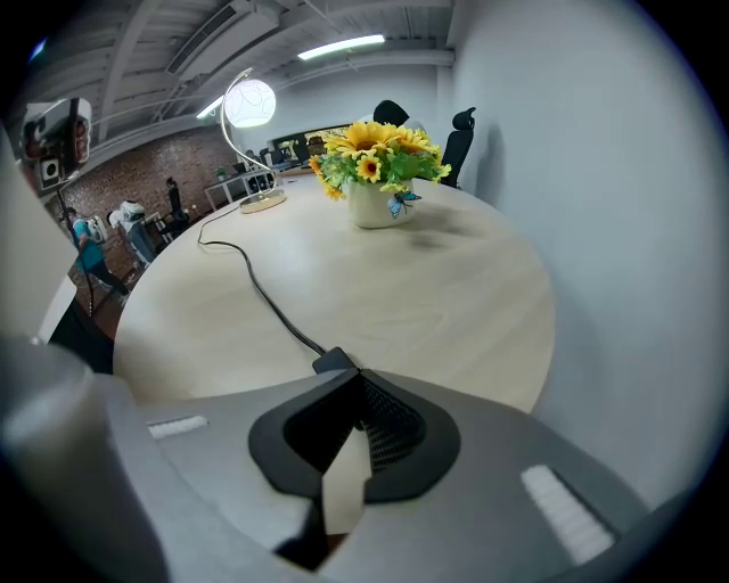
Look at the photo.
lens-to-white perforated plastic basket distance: not in the image
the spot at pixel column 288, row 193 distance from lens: 56 centimetres
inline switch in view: 1
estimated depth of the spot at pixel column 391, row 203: 20 centimetres
